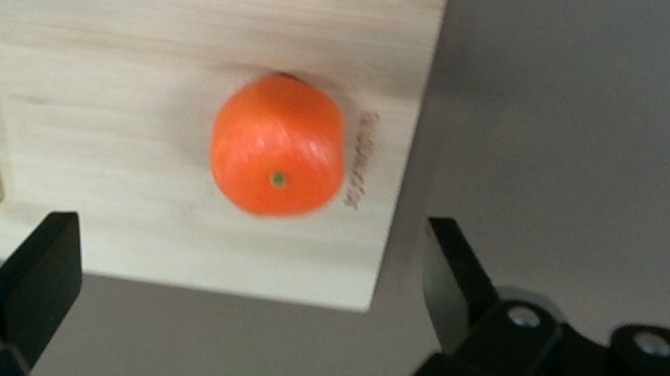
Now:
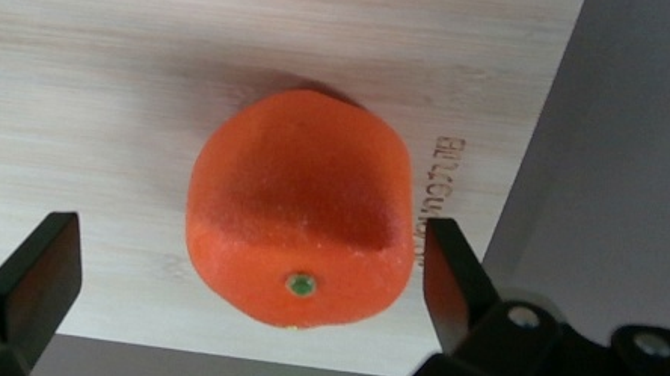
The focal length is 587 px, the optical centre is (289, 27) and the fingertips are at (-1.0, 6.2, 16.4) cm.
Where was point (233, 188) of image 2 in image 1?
[241, 123]
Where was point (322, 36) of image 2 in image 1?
[292, 45]
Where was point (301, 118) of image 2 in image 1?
[279, 88]
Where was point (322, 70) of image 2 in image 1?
[292, 66]
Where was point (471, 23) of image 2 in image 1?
[377, 39]
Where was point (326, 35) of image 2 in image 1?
[295, 45]
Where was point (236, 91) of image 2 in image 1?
[239, 80]
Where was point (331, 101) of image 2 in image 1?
[297, 83]
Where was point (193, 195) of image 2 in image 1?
[216, 131]
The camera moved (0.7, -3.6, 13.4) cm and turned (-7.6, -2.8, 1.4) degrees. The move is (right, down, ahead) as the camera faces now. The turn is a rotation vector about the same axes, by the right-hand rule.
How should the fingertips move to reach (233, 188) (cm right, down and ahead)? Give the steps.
Match in image 1: (241, 123)
Lens distortion: small
Corrected for the turn = (241, 123) rotated by (7.6, 2.8, -1.4) degrees = (272, 45)
Shift in y = 45 - 188 = -143 px
Pixels from centre = 45 - 27 = 18 px
Depth = (focal length * move down - pixels from centre * move ahead) / shift = (587 * (-3.6) - 18 * 13.4) / (-143) = (-2113.2 - 241.2) / (-143) = -2354.4 / (-143) = 16.5 cm
Right of the camera = (x - centre x) * depth / focal length = (233 - 289) * 16.5 / 587 = -1.6 cm
Down from the camera = (y - centre y) * depth / focal length = (188 - 27) * 16.5 / 587 = 4.5 cm
From the fingertips = (right, down, depth) - fingertips = (-1.6, 4.5, 16.5) - (-1.0, 6.2, 16.4) = (-0.6, -1.7, 0.1) cm
Between the fingers? maybe
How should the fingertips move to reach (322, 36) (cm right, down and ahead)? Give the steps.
Match in image 1: (292, 45)
Lens distortion: small
Corrected for the turn = (292, 45) rotated by (7.6, 2.8, -1.4) degrees = (320, -34)
Shift in y = -34 - 36 = -70 px
Pixels from centre = -34 - 27 = -61 px
Depth = (focal length * move down - pixels from centre * move ahead) / shift = (587 * (-3.6) - (-61) * 13.4) / (-70) = (-2113.2 - (-817.4)) / (-70) = -1295.8 / (-70) = 18.5 cm
Right of the camera = (x - centre x) * depth / focal length = (322 - 289) * 18.5 / 587 = 1.0 cm
Down from the camera = (y - centre y) * depth / focal length = (36 - 27) * 18.5 / 587 = 0.3 cm
From the fingertips = (right, down, depth) - fingertips = (1.0, 0.3, 18.5) - (-1.0, 6.2, 16.4) = (2.0, -5.9, 2.1) cm
Between the fingers? no
